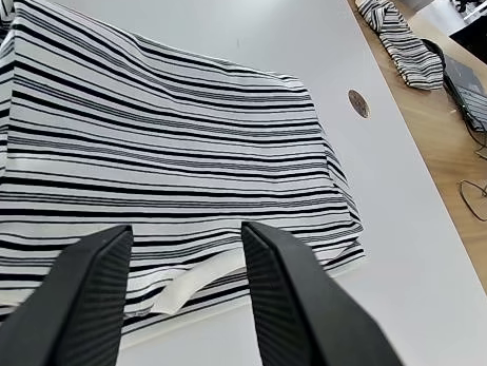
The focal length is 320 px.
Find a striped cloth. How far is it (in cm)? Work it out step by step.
Location: (95, 128)
Opposite edges: (100, 22), (155, 324)
Apparent span = √((155 - 100)² + (324 - 22)²) = 307 px
Actual span ≈ 21.5 cm
Depth = focal length · actual span / apparent span = 320 · 21.5 / 307 = 22.4 cm
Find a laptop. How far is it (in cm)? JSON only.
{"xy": [480, 113], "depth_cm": 68.5}
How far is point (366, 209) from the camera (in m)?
0.35
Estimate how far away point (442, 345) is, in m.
0.33
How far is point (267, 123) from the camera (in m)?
0.31
